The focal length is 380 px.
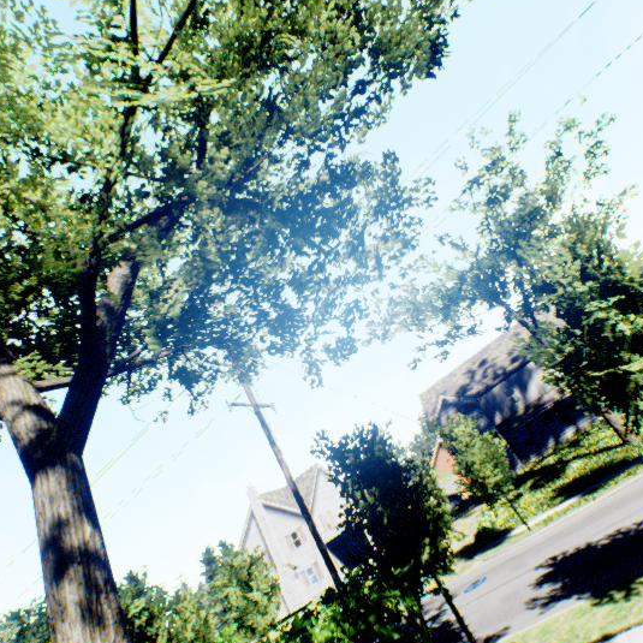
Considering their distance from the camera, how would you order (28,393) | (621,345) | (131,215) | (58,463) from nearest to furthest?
(131,215) < (58,463) < (28,393) < (621,345)

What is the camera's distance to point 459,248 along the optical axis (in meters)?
26.6

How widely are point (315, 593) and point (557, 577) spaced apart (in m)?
31.8

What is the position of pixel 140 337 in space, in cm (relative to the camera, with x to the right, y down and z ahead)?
(-457, 42, 1004)

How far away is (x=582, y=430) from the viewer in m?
30.3

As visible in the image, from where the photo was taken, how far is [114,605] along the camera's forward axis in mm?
3074

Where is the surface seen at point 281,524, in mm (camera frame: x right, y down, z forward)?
(-3960, 21020, 39244)

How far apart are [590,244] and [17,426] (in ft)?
34.6

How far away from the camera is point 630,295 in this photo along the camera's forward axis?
777cm

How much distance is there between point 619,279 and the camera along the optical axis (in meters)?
7.51

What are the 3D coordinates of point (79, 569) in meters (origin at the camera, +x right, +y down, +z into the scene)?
(-1.90, 1.96, 3.09)

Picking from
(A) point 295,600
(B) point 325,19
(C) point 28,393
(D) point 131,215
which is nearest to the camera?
(D) point 131,215

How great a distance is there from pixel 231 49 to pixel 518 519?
961 inches

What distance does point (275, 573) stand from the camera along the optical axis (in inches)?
1478

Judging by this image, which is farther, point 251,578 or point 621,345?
point 251,578

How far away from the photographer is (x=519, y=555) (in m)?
14.9

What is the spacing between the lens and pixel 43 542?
10.6ft

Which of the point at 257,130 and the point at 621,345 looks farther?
the point at 621,345

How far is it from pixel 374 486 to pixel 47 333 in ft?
28.0

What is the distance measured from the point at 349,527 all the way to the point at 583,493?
1475 centimetres

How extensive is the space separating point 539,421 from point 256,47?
121 ft

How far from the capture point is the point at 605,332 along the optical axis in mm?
7250

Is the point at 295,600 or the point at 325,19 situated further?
the point at 295,600
